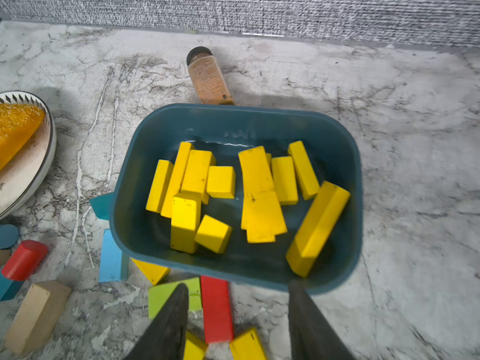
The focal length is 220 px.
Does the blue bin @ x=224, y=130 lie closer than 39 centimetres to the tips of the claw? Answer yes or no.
Yes.

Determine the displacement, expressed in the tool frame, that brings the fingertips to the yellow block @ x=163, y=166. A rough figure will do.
You'd move 4 inches left, 1 inch down and 7 inches forward.

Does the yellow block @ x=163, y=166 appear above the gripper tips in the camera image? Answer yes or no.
Yes.

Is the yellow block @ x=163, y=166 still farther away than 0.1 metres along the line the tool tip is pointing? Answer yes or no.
Yes.

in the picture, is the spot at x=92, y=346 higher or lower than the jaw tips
The spot at x=92, y=346 is lower in the picture.

